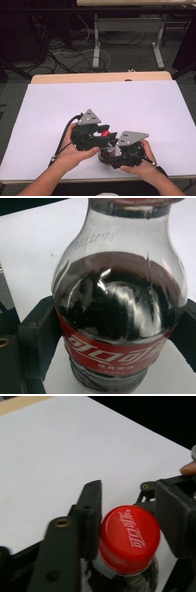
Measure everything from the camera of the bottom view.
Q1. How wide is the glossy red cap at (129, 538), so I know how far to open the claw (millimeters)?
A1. 30

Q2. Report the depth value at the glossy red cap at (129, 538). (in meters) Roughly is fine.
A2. 0.09

